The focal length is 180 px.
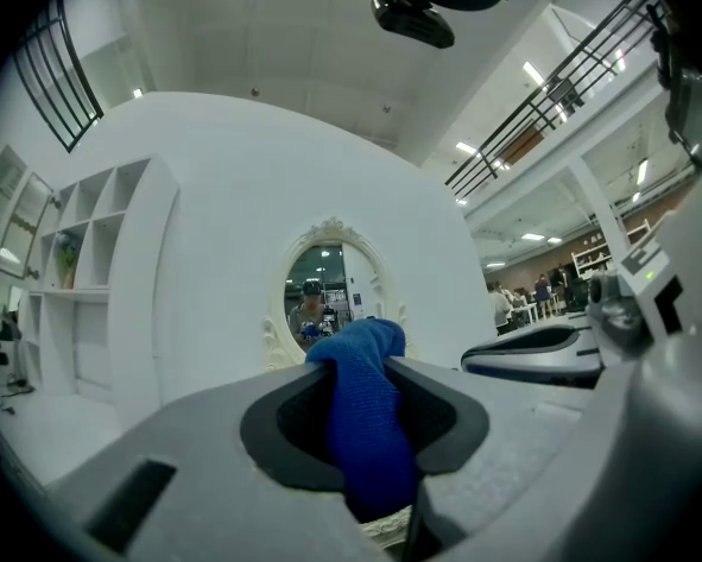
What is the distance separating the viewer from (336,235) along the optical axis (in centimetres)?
93.6

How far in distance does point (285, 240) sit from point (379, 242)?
50.3 centimetres

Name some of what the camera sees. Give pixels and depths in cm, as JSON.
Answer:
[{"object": "cloth", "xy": [367, 416], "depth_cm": 7.9}]

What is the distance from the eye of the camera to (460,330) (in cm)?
98.5

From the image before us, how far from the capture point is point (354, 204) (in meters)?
1.000

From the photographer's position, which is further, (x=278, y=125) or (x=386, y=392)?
(x=278, y=125)

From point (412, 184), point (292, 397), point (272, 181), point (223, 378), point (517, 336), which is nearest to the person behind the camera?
point (292, 397)

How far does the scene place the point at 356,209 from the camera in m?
0.994

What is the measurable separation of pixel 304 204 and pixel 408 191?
0.742 meters

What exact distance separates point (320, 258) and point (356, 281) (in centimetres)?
22.3

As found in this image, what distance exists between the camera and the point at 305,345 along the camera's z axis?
0.781 m

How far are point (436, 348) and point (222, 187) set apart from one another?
1.534 meters

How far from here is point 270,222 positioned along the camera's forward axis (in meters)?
0.885

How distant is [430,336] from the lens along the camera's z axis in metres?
0.911

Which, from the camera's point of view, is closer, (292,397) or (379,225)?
(292,397)

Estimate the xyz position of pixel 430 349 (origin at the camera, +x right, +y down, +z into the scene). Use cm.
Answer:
(42.7, 38.0, 89.0)

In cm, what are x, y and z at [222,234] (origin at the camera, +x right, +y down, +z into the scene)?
(-66.6, -23.2, 80.7)

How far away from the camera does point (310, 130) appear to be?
3.646 ft
